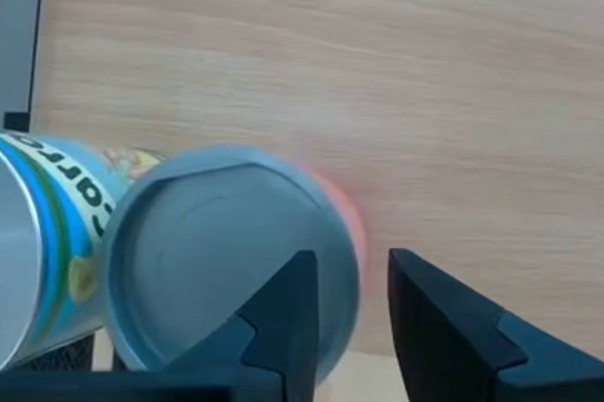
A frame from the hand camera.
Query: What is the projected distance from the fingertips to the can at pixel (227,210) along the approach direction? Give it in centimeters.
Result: Around 1.7 cm.
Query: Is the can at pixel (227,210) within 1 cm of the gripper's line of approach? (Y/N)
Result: N.
